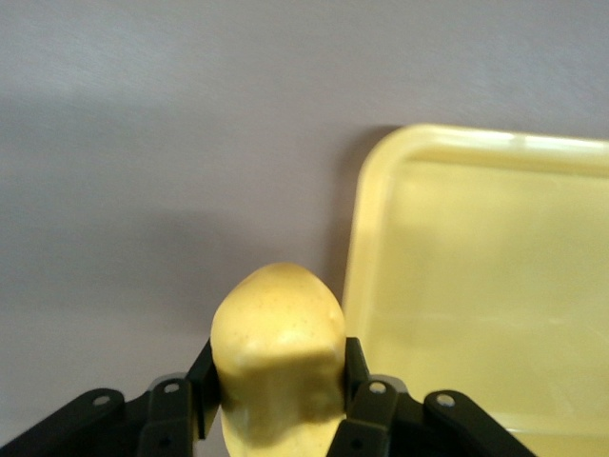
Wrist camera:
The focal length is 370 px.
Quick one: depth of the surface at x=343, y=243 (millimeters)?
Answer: 247 mm
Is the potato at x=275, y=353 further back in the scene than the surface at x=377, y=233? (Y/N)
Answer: N
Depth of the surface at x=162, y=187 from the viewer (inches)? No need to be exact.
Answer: 9 in
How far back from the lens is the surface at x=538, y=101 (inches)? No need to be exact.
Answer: 8 in
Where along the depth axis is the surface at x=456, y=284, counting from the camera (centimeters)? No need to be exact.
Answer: 25 cm
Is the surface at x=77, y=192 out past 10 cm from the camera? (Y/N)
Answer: Y
